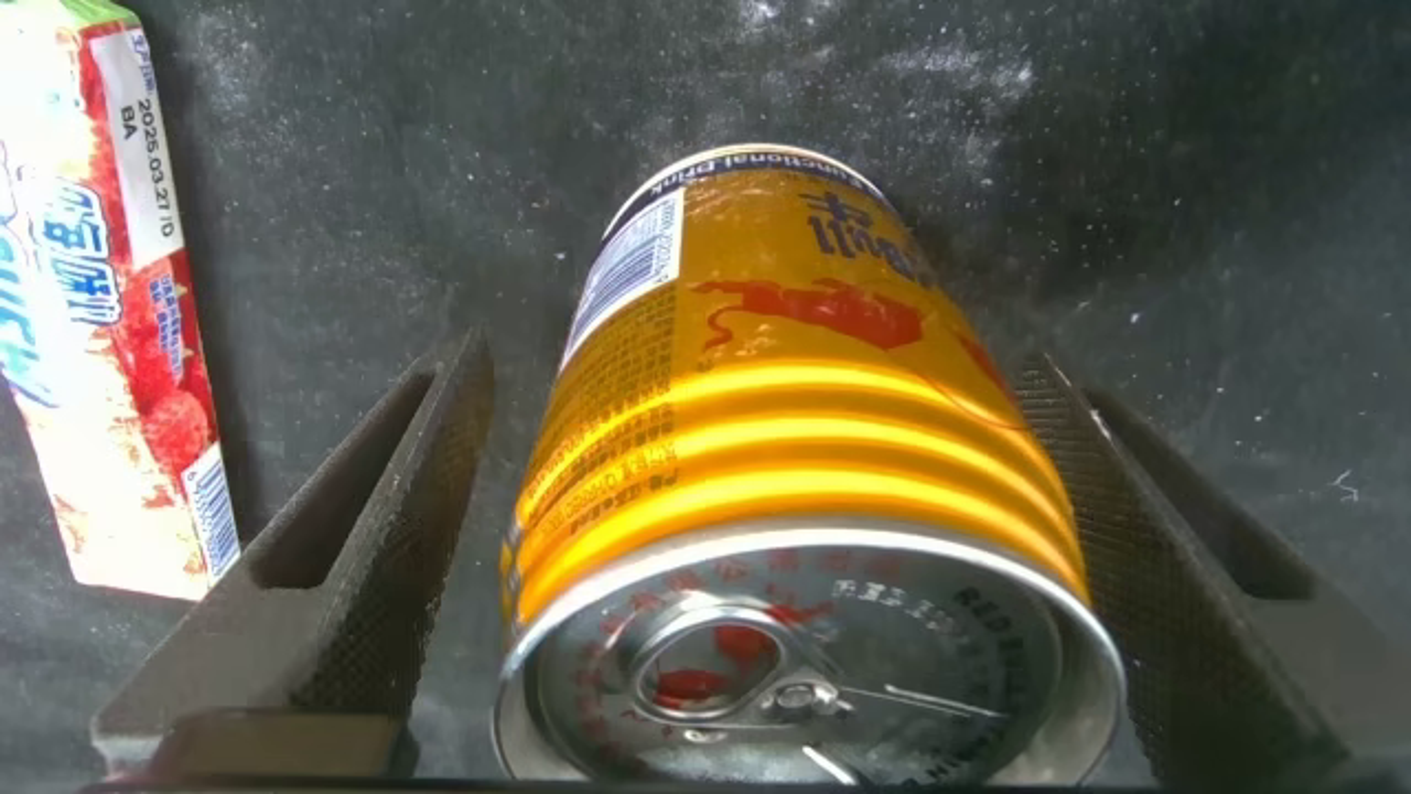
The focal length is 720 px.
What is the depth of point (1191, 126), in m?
0.115
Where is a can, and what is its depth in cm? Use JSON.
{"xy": [801, 616], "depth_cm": 6.4}
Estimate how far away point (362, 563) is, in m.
0.078
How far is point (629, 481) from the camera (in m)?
0.061
